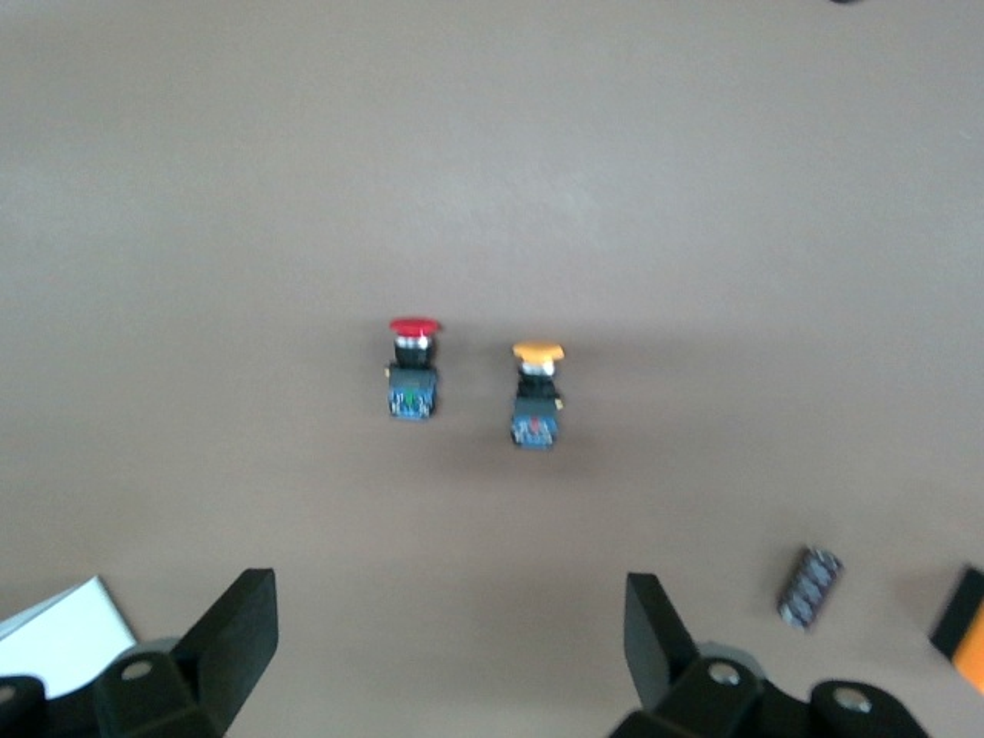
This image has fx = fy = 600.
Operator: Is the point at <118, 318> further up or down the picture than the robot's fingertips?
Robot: up
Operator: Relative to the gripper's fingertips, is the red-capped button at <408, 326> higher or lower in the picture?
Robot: higher
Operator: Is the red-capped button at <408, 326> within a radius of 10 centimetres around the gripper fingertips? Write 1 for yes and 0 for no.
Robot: 0
